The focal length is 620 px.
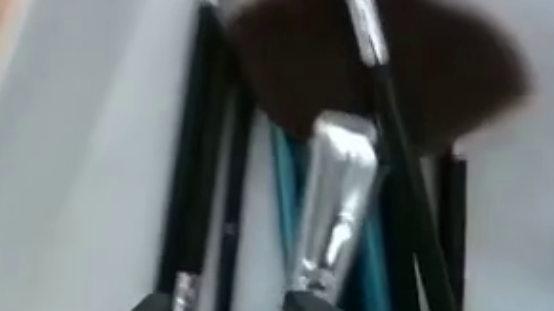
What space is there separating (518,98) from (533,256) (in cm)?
3.9

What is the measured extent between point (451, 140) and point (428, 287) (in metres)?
0.034

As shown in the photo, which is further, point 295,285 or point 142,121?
point 142,121

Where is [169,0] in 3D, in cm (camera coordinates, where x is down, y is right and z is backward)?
(-4.1, -2.9, -16.9)

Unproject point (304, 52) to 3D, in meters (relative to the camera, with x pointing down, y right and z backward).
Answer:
(-0.023, 0.005, -0.145)

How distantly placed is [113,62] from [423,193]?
0.086 m

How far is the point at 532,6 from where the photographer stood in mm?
169

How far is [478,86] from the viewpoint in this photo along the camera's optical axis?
146mm

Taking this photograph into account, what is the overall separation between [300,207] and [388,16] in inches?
1.79

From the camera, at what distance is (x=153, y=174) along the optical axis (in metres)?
0.162

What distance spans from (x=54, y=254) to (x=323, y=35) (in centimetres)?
8.9

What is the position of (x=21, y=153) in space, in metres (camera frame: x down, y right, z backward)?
(-0.001, -0.071, -0.166)

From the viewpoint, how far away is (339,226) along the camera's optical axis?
0.140m

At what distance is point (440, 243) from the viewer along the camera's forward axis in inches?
6.06

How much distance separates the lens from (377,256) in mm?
142

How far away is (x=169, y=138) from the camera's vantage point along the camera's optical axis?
0.537ft

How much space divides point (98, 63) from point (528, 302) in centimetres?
12.4

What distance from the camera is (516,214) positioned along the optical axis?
0.160 meters

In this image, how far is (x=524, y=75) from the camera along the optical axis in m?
0.148

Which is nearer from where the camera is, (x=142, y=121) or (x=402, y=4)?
(x=402, y=4)
